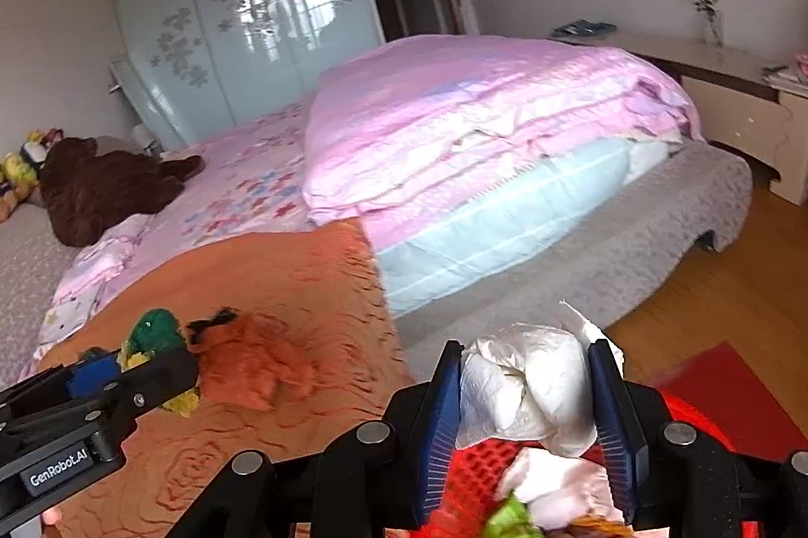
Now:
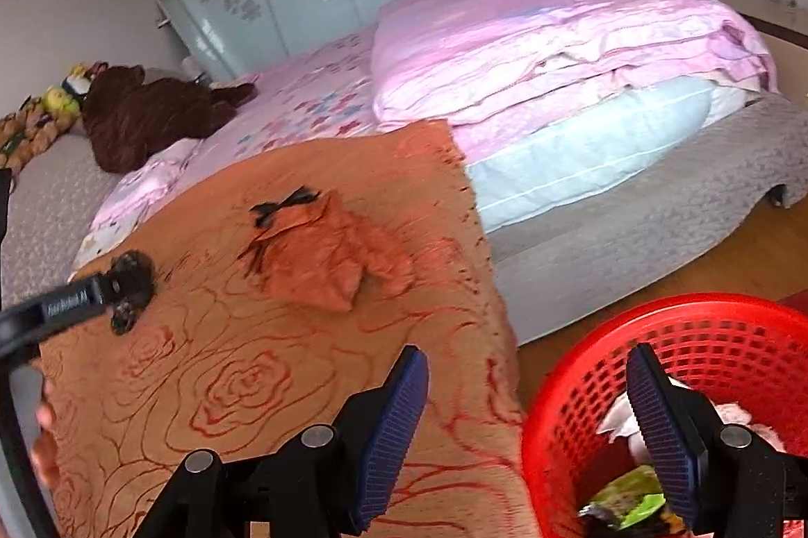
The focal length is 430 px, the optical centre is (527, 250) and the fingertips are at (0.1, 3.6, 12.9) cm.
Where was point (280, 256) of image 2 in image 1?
[212, 366]
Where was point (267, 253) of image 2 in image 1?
[202, 362]
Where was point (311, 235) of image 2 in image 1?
[233, 350]
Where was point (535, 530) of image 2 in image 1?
out of view
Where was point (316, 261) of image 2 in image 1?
[239, 371]
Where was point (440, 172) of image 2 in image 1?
[347, 276]
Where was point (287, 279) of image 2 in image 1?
[219, 384]
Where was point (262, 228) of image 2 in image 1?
[196, 343]
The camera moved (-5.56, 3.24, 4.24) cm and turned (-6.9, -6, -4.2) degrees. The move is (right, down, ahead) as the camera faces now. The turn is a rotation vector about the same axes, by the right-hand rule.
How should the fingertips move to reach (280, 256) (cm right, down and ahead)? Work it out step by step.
Match in image 1: (212, 366)
Lens distortion: too large to triangulate
Depth by eye ≈ 20.7 cm
Right of the camera ≈ -13.5 cm
Down from the camera ≈ 0.3 cm
Offset = (right, down, depth) - fingertips = (-13.5, 0.3, 20.7) - (0.1, 3.6, 12.9) = (-13.6, -3.3, 7.8) cm
Would closing now pinch that exact spot? no
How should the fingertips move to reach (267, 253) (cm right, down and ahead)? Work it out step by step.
Match in image 1: (202, 362)
Lens distortion: too large to triangulate
Depth by eye ≈ 21.0 cm
Right of the camera ≈ -14.6 cm
Down from the camera ≈ 0.2 cm
Offset = (right, down, depth) - fingertips = (-14.6, 0.2, 21.0) - (0.1, 3.6, 12.9) = (-14.7, -3.4, 8.1) cm
Would closing now pinch that exact spot? no
